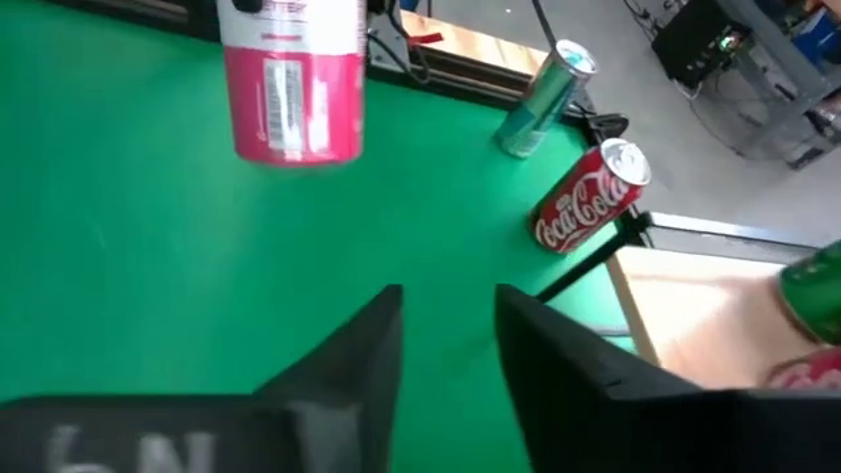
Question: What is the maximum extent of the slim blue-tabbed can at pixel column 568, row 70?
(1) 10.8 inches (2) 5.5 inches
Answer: (2) 5.5 inches

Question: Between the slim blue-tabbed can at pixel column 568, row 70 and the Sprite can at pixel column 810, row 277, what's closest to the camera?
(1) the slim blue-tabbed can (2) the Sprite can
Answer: (2) the Sprite can

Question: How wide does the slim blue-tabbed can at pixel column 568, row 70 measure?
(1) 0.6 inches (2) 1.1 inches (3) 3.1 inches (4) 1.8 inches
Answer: (4) 1.8 inches

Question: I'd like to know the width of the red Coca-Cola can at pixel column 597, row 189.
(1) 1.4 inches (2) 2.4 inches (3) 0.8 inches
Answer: (2) 2.4 inches

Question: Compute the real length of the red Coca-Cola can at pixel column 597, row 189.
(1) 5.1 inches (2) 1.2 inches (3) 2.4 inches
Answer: (1) 5.1 inches

